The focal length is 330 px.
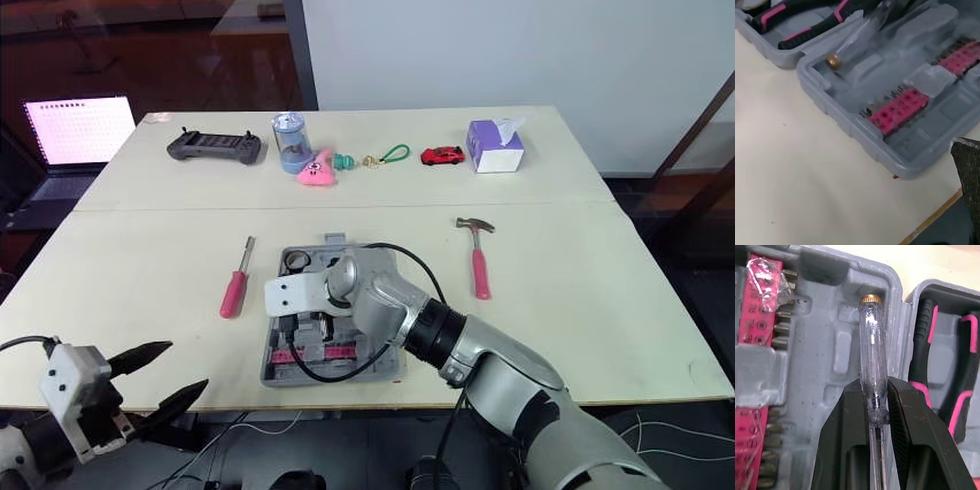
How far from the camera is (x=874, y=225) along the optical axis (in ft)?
0.650

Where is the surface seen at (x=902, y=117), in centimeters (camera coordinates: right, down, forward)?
(2.9, -0.4, 22.6)

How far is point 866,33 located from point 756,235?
17.0 cm

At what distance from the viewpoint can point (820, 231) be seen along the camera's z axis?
191 mm

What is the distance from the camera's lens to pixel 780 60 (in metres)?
0.253

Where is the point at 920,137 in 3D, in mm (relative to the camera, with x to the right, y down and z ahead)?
(42, 10, 230)

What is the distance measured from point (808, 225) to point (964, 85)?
0.154m

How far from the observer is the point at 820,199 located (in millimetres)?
202

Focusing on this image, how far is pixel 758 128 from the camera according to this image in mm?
227

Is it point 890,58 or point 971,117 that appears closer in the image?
point 971,117

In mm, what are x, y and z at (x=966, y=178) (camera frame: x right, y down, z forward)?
(31, 16, 101)

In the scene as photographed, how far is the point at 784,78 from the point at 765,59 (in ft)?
0.088

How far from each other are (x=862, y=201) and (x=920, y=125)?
68 millimetres

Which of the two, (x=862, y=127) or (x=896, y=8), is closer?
(x=862, y=127)

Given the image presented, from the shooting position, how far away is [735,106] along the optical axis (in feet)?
0.773

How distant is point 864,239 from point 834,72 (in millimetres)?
124

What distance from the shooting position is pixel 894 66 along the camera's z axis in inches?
10.36

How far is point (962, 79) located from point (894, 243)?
5.24 inches

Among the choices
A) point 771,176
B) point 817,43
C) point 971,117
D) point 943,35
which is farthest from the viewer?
point 943,35

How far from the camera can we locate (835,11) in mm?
282

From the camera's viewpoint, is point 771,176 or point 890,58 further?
point 890,58

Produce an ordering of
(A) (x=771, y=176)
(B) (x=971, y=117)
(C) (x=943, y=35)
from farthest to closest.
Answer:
(C) (x=943, y=35)
(B) (x=971, y=117)
(A) (x=771, y=176)

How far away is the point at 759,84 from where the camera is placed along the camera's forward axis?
251mm
